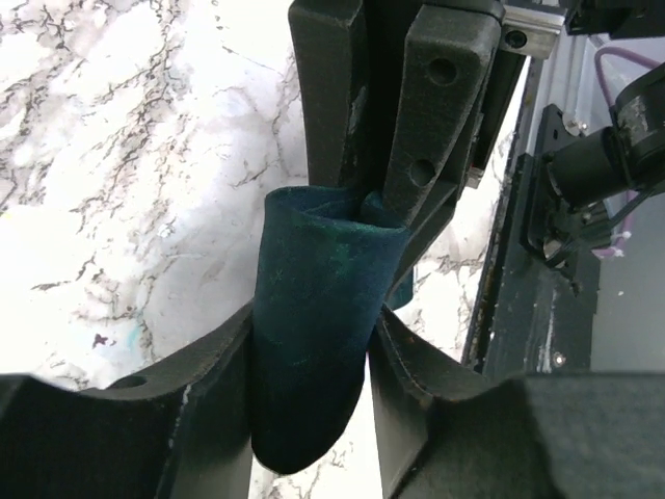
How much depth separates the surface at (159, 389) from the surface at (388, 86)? 2.5 in
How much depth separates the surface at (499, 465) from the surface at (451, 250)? 11.0 in
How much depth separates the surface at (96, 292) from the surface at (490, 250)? 6.0 in
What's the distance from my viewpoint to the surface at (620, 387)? 1.3 in
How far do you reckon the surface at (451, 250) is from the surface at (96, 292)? 9.5 in
